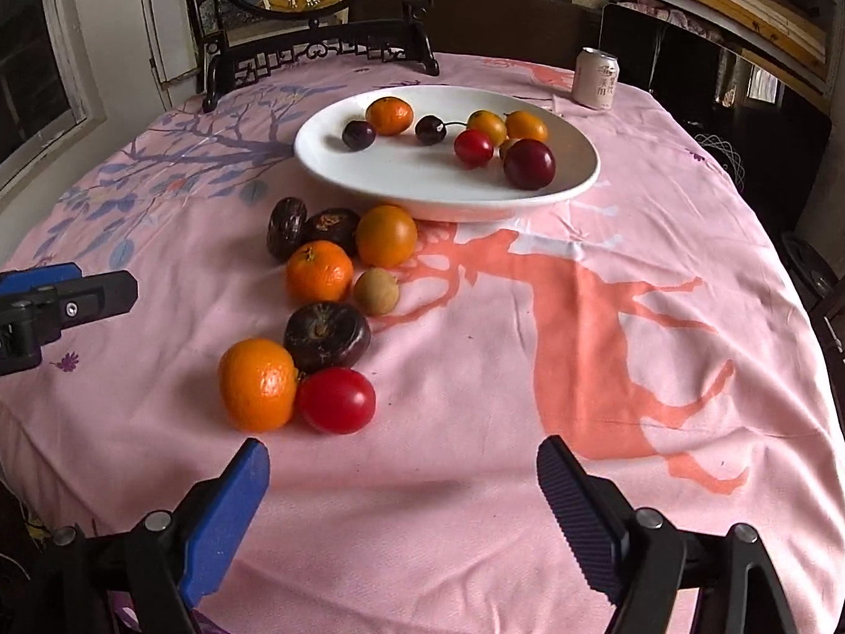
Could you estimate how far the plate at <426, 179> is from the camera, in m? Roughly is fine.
It's 0.28m away.
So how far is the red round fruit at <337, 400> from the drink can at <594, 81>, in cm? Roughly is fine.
Just about 55cm.
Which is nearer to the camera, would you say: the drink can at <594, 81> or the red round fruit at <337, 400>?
That's the red round fruit.
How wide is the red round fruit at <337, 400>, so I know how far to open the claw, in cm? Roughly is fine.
The red round fruit at <337, 400>: about 3cm.
